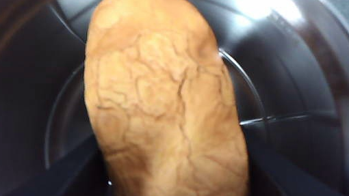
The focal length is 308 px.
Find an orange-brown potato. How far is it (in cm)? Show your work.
Position in the image: (159, 109)
Edges: (91, 126), (234, 94)
Size in pixels = sqrt((234 - 91)**2 + (126 - 94)**2) = 147 px
Physical size ~ 5.0 cm
Distance = focal length * physical size / size in pixels = 308 * 5.0 / 147 = 10.5 cm
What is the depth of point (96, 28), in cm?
11.2
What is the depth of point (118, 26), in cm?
10.9
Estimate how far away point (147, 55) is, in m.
0.102
